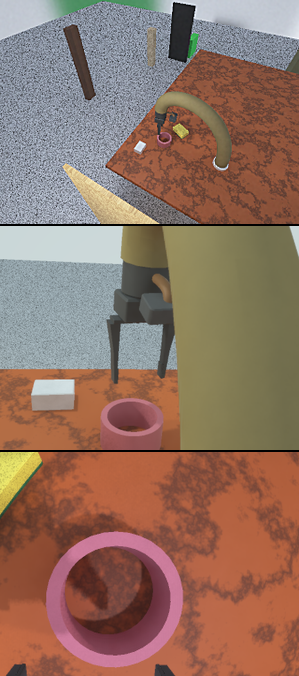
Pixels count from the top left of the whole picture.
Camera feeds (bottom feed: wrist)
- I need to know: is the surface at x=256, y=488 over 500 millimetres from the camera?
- no
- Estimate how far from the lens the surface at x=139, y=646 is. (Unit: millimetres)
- The surface at x=139, y=646 lies at roughly 182 millimetres from the camera.
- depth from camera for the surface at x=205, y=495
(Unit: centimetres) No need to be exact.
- The estimated depth of the surface at x=205, y=495 from the camera is 24 centimetres.
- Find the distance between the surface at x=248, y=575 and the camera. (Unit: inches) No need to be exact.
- Measured from the camera, the surface at x=248, y=575 is 10 inches away.
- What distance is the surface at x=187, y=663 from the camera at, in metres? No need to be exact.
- The z-distance from the camera to the surface at x=187, y=663 is 0.24 metres.
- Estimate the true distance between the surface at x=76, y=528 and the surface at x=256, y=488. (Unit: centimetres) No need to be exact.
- The estimated distance from the surface at x=256, y=488 to the surface at x=76, y=528 is 18 centimetres.
